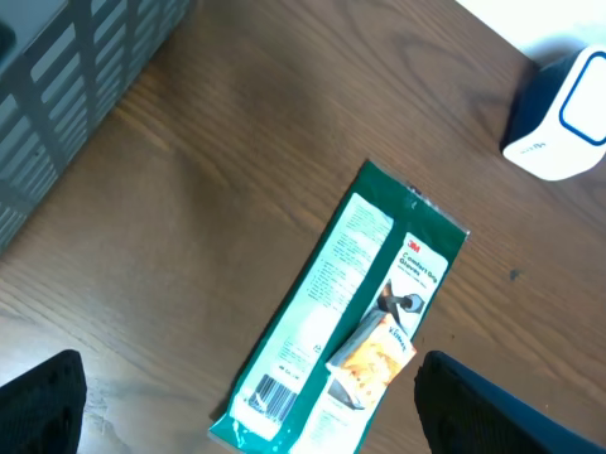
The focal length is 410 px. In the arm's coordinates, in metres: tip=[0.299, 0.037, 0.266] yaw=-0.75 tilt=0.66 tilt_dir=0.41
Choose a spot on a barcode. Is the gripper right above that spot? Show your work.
Barcode: pixel (270, 401)
Where the gripper would land: (156, 309)
Gap right in the picture ≈ 0.100 m
Gap up in the picture ≈ -0.079 m
Picture right, in the arm's axes = (cos(yaw), sin(yaw)) = (cos(-0.75), sin(-0.75)) = (0.732, -0.682)
Picture up, in the arm's axes = (-sin(yaw), cos(yaw)) = (0.682, 0.732)
Move = gap right × picture right + gap up × picture up = 0.100 × (0.732, -0.682) + (-0.079) × (0.682, 0.732) = (0.019, -0.126) m
Target = tip + move = (0.299, 0.037) + (0.019, -0.126) = (0.318, -0.089) m
Length of the move = √(0.019² + (-0.126)²) = 0.127 m
Lined up (within 0.02 m)? 0.127 ≥ 0.02, so no
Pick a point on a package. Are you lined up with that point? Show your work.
Package: pixel (374, 271)
Where the gripper would land: (156, 309)
Gap right in the picture ≈ 0.206 m
Gap up in the picture ≈ 0.036 m
Picture right, in the arm's axes = (cos(yaw), sin(yaw)) = (cos(-0.75), sin(-0.75)) = (0.732, -0.682)
Picture up, in the arm's axes = (-sin(yaw), cos(yaw)) = (0.682, 0.732)
Move = gap right × picture right + gap up × picture up = 0.206 × (0.732, -0.682) + 0.036 × (0.682, 0.732) = (0.175, -0.114) m
Target = tip + move = (0.299, 0.037) + (0.175, -0.114) = (0.474, -0.077) m
Length of the move = √(0.175² + (-0.114)²) = 0.209 m
Lined up (within 0.02 m)? 0.209 ≥ 0.02, so no
